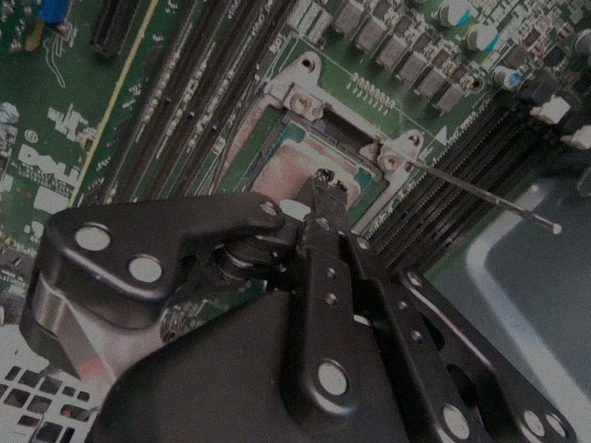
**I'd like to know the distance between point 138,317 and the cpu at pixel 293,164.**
10.3cm

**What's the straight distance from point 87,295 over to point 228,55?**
10.7cm

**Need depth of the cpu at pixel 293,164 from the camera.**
15.6cm

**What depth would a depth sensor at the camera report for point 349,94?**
14.9cm

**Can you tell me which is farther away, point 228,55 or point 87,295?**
Point 228,55

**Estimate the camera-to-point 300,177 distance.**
16.0cm

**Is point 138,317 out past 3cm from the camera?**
Yes

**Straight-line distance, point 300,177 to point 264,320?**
9.2cm

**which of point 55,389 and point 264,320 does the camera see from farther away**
Point 55,389

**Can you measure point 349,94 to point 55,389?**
25.7cm

